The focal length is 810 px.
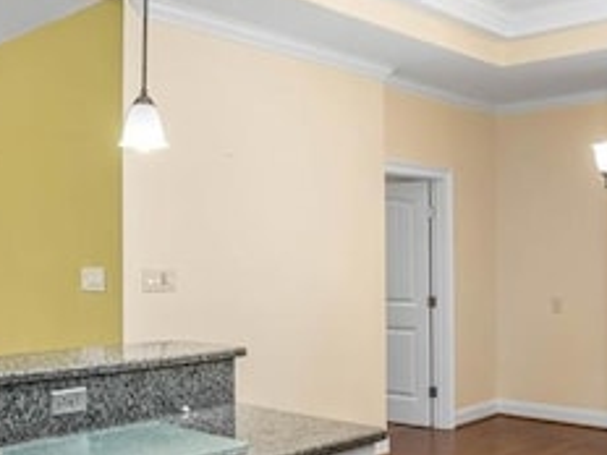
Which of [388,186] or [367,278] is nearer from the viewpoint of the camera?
[367,278]

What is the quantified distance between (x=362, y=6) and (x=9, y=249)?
2515mm

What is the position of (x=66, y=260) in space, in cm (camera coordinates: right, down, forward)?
(-128, 18, 428)

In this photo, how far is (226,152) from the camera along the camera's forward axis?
4462 millimetres

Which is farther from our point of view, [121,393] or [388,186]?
[388,186]

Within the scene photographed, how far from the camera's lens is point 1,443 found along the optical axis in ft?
6.75

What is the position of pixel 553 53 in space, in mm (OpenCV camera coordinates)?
(1614, -1126, 5465)

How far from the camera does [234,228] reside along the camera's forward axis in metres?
4.48

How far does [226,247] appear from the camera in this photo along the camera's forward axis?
14.5 ft

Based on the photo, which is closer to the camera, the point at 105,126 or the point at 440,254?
the point at 105,126

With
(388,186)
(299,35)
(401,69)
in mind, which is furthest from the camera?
(388,186)

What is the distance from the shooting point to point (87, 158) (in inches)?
163

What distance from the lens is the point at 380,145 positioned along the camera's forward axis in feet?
18.2

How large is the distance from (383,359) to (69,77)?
2.73m

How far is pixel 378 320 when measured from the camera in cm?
542

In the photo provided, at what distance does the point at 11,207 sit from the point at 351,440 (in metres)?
3.32

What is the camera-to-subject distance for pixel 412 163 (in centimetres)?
612

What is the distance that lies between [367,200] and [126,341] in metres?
2.10

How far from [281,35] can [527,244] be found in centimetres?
308

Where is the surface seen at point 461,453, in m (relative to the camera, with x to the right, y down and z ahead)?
(1.07, 1.56, 5.57)

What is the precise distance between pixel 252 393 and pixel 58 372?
2435mm

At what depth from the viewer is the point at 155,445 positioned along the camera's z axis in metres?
2.04

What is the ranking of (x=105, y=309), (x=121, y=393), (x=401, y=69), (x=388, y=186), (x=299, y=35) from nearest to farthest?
(x=121, y=393), (x=105, y=309), (x=299, y=35), (x=401, y=69), (x=388, y=186)
